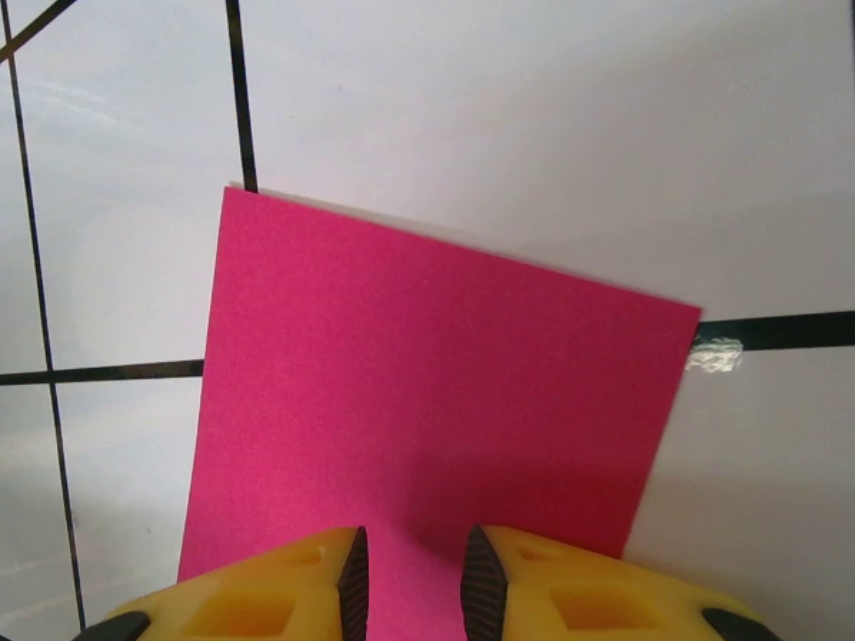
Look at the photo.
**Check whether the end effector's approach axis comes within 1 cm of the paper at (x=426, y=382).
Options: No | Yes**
No

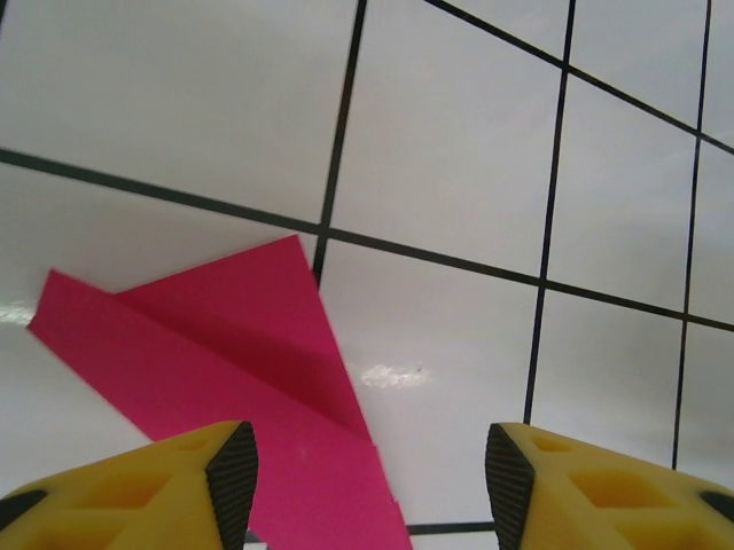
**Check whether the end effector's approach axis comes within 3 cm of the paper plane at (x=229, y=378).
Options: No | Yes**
No

